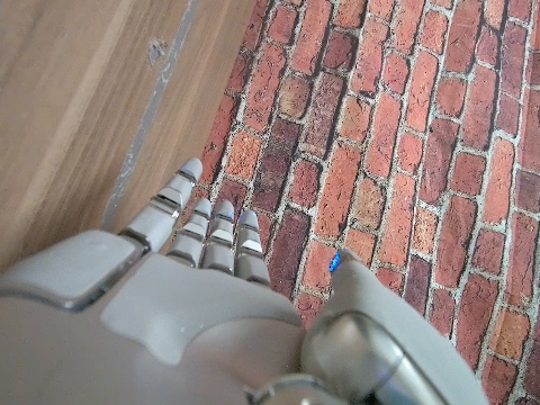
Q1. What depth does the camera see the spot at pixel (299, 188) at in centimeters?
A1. 51.6 cm.

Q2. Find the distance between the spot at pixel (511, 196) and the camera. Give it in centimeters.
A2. 59.6 cm.

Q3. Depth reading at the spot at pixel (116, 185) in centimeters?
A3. 18.8 cm.

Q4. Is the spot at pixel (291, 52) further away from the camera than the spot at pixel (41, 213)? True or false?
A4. True.

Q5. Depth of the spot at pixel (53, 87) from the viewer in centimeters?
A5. 10.8 cm.

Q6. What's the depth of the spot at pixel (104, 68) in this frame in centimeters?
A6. 13.8 cm.

